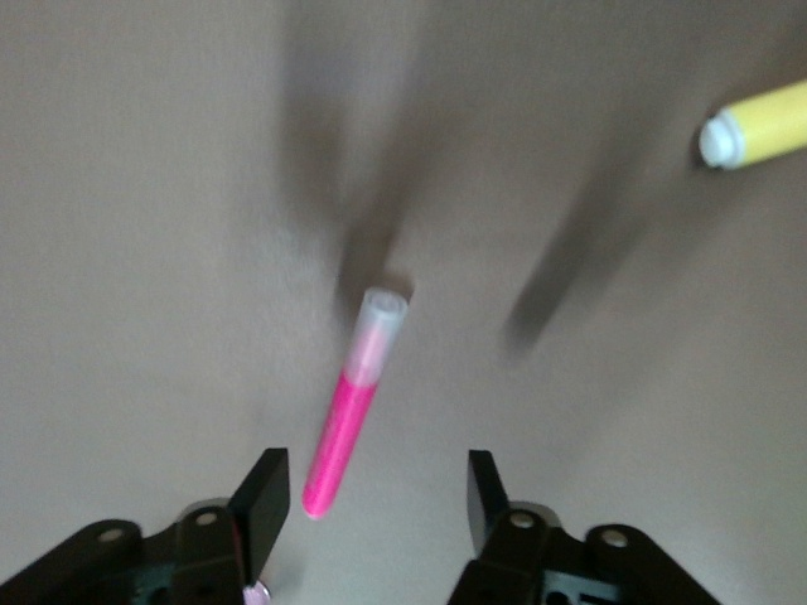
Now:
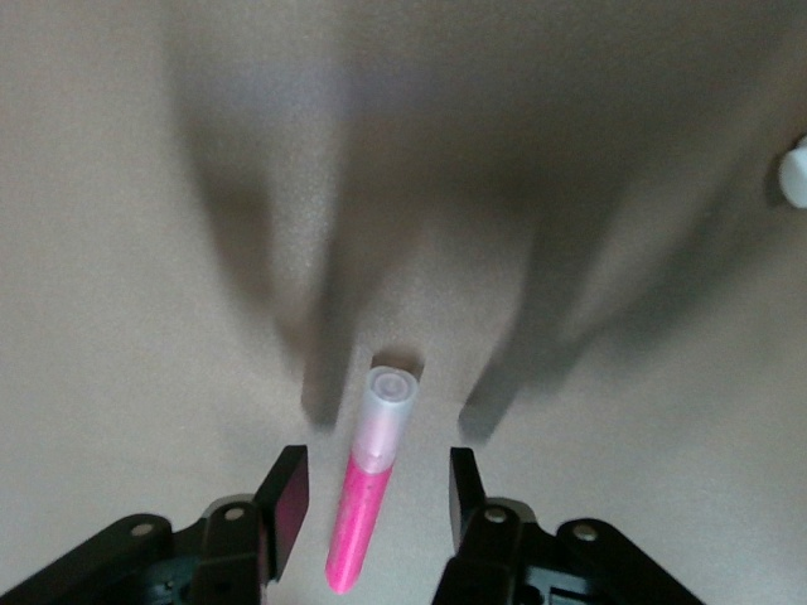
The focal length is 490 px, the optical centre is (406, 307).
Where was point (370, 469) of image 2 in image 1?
[358, 383]
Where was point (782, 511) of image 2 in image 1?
[698, 450]
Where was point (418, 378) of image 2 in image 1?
[408, 299]
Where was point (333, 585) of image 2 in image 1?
[309, 508]
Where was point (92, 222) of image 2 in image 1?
[152, 135]
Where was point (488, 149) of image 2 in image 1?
[485, 101]
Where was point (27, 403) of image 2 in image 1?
[51, 308]
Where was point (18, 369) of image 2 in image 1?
[52, 272]
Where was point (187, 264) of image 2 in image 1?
[227, 179]
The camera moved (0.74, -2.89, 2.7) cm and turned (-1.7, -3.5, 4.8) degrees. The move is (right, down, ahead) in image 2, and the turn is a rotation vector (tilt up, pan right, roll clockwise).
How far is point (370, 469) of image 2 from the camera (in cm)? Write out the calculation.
Match in image 1: (358, 383)
Lens distortion: small
With the camera's turn undone = (358, 383) rotated by (1.7, 3.5, -4.8) degrees = (394, 370)
Shift in y = 370 - 469 = -99 px
Pixels from centre = 370 - 307 = 63 px
Depth = (focal length × move down - pixels from centre × move ahead) / shift = (490 × (-2.89) - 63 × 2.7) / (-99) = (-1416.1 - 170.1) / (-99) = -1586.2 / (-99) = 16.0 cm
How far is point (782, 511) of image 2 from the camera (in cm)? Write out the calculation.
Match in image 1: (698, 450)
Lens distortion: small
With the camera's turn undone = (698, 450) rotated by (1.7, 3.5, -4.8) degrees = (749, 413)
Shift in y = 413 - 511 = -98 px
Pixels from centre = 413 - 307 = 106 px
Depth = (focal length × move down - pixels from centre × move ahead) / shift = (490 × (-2.89) - 106 × 2.7) / (-98) = (-1416.1 - 286.2) / (-98) = -1702.3 / (-98) = 17.4 cm
